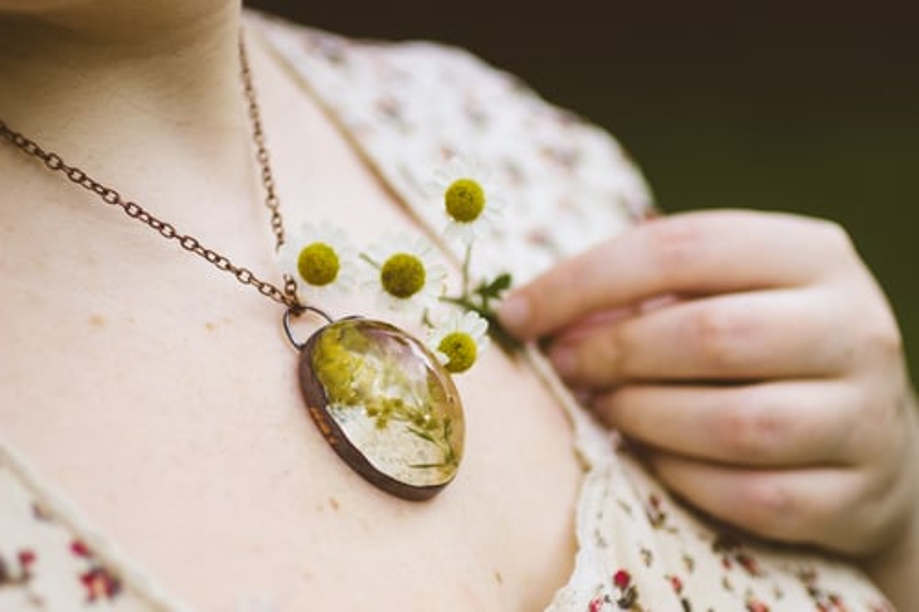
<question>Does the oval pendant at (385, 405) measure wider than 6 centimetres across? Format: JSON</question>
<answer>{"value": false}</answer>
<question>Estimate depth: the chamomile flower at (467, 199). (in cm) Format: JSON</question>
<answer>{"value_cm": 31.0}</answer>
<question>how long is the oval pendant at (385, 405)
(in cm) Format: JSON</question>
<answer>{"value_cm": 3.6}</answer>
